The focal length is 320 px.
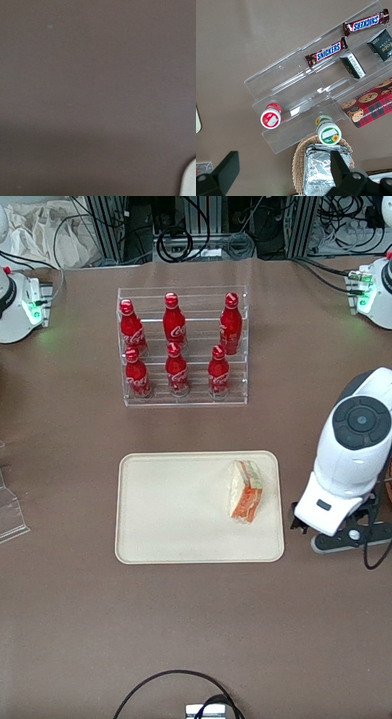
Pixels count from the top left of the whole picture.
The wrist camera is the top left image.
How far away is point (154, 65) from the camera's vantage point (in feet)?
1.135

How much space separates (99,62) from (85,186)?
139 millimetres

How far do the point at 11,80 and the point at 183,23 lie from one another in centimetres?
19.9

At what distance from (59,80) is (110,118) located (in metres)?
0.071

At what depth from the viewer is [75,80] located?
359 millimetres

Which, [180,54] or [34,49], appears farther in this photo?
[34,49]

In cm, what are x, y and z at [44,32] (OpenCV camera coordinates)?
(-5.9, -7.2, 36.7)

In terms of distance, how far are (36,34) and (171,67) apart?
154mm

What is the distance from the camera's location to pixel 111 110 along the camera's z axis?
13.82 inches

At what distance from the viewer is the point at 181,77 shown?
0.341m

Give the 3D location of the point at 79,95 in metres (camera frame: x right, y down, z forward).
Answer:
(-0.020, -0.003, 0.357)

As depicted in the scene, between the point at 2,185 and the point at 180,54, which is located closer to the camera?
the point at 180,54

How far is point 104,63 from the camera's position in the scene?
0.355m

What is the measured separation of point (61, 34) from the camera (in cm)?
36.4

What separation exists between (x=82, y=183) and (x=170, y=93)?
0.457 feet

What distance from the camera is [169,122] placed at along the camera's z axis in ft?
1.117

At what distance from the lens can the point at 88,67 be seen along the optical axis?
0.357 m

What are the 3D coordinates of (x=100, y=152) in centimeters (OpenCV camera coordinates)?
(0.4, 6.1, 35.1)

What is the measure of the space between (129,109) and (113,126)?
2.6cm

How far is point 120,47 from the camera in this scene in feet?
1.157
